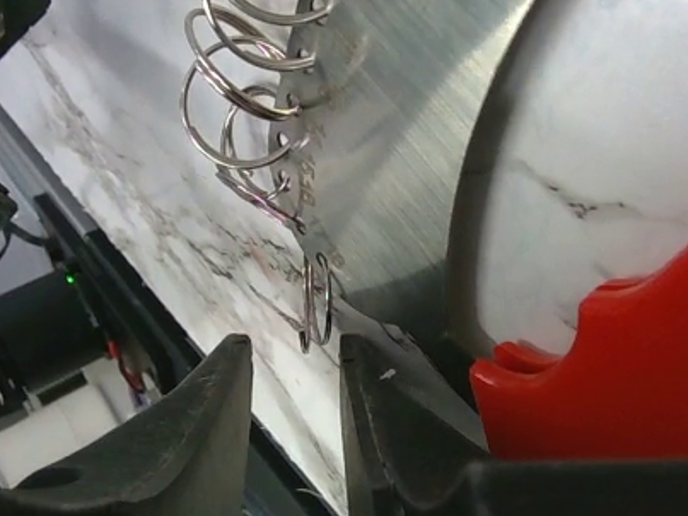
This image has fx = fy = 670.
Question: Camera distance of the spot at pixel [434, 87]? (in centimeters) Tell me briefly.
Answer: The spot at pixel [434, 87] sits 9.2cm from the camera.

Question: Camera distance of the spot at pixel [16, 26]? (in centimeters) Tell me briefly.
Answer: The spot at pixel [16, 26] sits 18.0cm from the camera.

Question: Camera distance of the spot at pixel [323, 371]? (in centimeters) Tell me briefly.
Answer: The spot at pixel [323, 371] sits 17.4cm from the camera.

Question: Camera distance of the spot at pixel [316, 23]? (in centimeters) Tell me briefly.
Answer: The spot at pixel [316, 23] sits 10.6cm from the camera.

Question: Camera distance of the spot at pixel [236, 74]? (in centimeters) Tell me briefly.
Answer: The spot at pixel [236, 74] sits 13.9cm from the camera.

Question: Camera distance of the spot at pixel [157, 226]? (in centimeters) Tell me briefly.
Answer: The spot at pixel [157, 226] sits 24.7cm from the camera.

